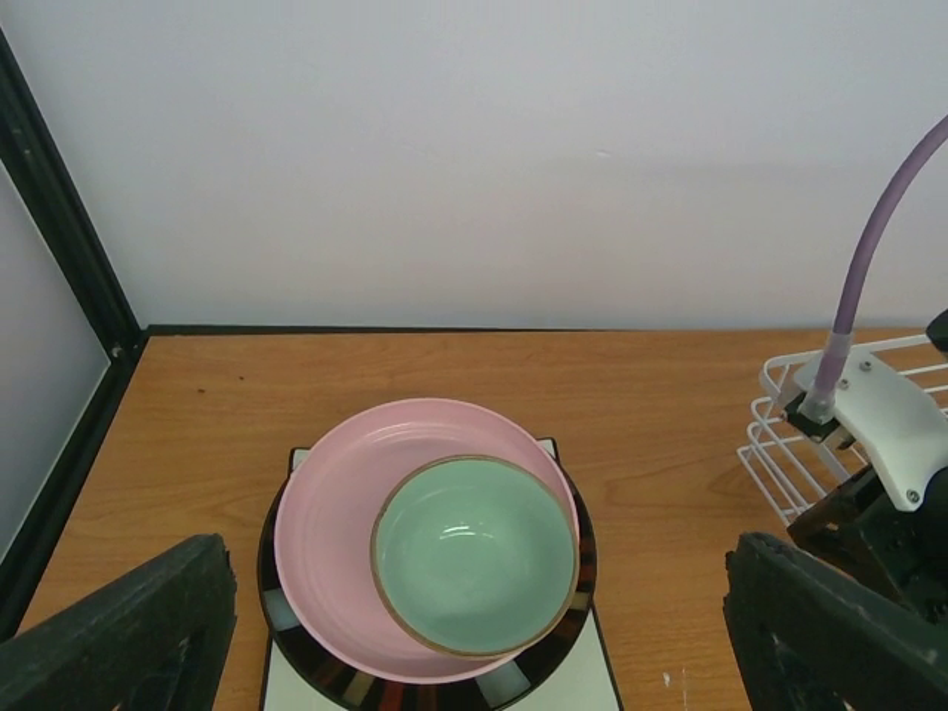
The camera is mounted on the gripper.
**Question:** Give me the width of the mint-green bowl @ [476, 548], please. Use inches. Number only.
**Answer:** 4.6

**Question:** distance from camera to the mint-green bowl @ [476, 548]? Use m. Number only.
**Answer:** 0.366

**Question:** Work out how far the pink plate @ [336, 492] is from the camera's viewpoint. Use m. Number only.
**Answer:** 0.410

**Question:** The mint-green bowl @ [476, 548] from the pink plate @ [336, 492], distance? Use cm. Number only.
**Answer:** 11.0

